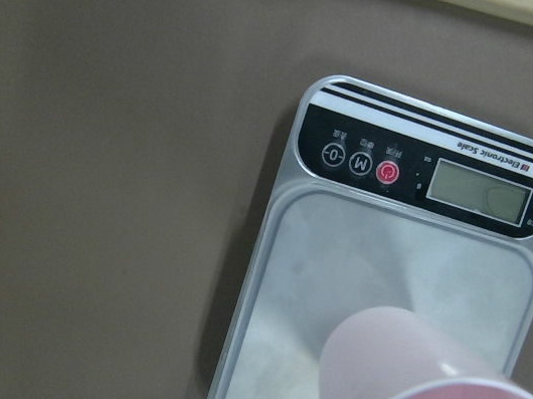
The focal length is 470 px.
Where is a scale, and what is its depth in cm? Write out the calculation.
Location: (416, 206)
Edge pixels: (253, 254), (524, 338)
Size in pixels = sqrt((524 - 253)^2 + (338 - 254)^2) = 284 px
Physical size ≈ 14.6 cm
Distance from the camera = focal length * physical size / size in pixels = 470 * 14.6 / 284 = 24.2 cm
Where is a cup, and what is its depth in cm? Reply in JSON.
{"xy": [403, 389], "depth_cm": 14.6}
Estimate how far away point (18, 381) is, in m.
0.260
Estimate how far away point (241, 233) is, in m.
0.257
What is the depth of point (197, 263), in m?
0.258
